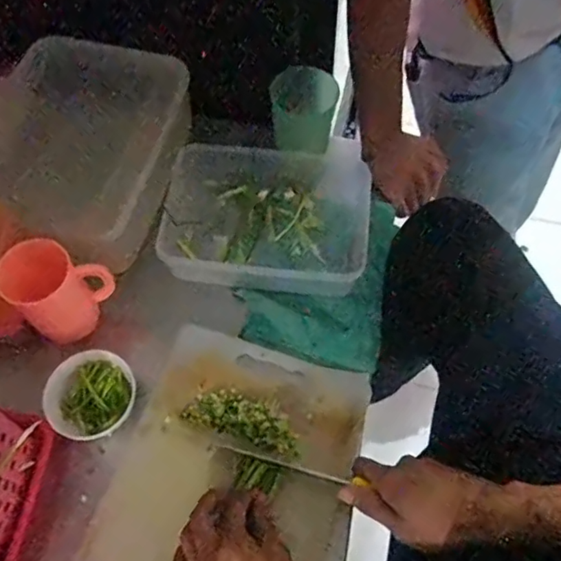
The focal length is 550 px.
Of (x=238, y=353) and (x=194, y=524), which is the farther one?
(x=238, y=353)

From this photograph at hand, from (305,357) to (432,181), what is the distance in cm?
29.7

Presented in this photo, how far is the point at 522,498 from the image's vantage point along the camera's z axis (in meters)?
0.441

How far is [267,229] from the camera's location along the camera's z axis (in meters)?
0.696

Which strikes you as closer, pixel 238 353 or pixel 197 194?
pixel 238 353

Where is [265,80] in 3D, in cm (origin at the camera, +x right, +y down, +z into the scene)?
(-1.9, -24.5, 67.5)

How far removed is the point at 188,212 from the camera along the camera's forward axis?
0.690m

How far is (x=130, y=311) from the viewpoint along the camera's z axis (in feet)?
2.154

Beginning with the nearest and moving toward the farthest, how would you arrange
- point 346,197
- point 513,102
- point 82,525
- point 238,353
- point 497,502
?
1. point 497,502
2. point 82,525
3. point 238,353
4. point 346,197
5. point 513,102

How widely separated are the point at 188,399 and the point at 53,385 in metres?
0.140

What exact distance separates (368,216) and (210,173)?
8.21 inches

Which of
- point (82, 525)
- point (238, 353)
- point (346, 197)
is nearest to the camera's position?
point (82, 525)

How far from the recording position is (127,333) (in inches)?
25.39

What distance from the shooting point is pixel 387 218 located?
71.6cm

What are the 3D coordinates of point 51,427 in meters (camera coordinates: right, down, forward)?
(-0.233, 0.149, 0.559)

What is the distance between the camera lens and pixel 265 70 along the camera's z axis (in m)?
0.668

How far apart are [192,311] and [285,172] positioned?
0.213 m

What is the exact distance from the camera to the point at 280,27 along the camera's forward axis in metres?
0.640

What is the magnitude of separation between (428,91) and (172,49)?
1.200 ft

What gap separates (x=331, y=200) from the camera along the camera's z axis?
2.291ft

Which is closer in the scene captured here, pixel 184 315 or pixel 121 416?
pixel 121 416

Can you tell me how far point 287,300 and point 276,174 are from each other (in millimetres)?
168

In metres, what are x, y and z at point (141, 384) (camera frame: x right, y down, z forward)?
(-0.156, 0.116, 0.614)
